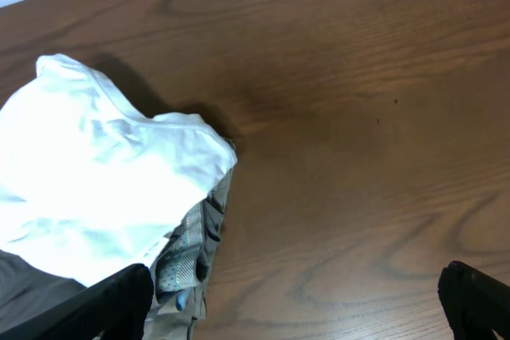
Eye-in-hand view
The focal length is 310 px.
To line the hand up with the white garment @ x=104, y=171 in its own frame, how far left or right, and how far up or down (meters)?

Move 0.197 metres left and 0.066 metres down.

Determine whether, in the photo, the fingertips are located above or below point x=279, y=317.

The fingertips appear above point x=279, y=317 in the photo.

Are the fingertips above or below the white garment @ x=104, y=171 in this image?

In the image, the fingertips are below the white garment @ x=104, y=171.

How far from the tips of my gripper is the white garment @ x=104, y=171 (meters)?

0.294 metres in a straight line.

